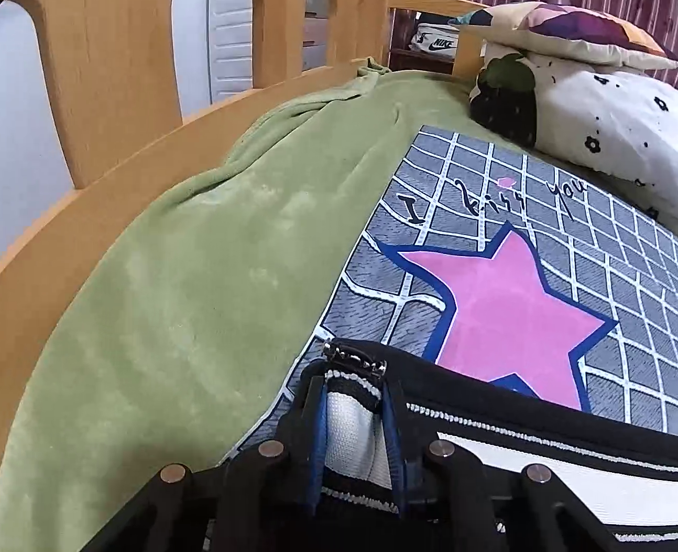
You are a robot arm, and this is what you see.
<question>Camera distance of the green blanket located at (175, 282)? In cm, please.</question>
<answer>17.6 cm.</answer>
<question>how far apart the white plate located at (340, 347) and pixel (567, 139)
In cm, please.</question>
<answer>I don't see the white plate anywhere in the frame.</answer>
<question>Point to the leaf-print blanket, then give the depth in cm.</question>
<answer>I don't see the leaf-print blanket anywhere in the frame.</answer>
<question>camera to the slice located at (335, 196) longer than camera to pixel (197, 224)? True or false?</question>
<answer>The camera can't see the slice from here.</answer>
